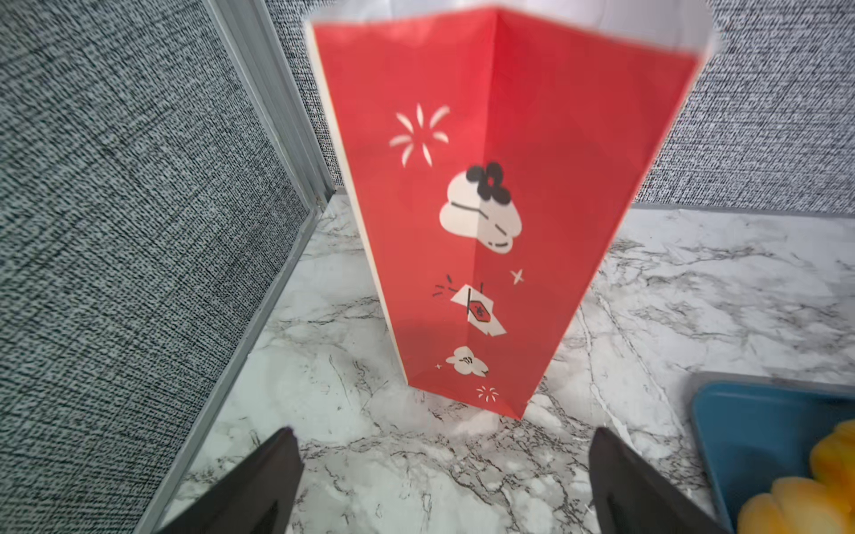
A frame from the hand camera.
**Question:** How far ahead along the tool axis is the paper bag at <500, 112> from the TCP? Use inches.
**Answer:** The paper bag at <500, 112>: 1.6 in.

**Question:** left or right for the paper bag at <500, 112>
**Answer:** Right, I think.

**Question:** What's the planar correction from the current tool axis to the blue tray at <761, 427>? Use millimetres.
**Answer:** Move 252 mm right and 116 mm down.

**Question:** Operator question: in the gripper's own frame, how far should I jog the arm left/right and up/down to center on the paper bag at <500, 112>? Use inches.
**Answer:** Move the gripper 0.8 in right and 3.5 in up.

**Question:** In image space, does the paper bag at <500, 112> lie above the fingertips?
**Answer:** Yes.

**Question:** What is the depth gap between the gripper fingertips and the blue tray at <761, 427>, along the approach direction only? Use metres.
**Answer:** Roughly 0.092 m.

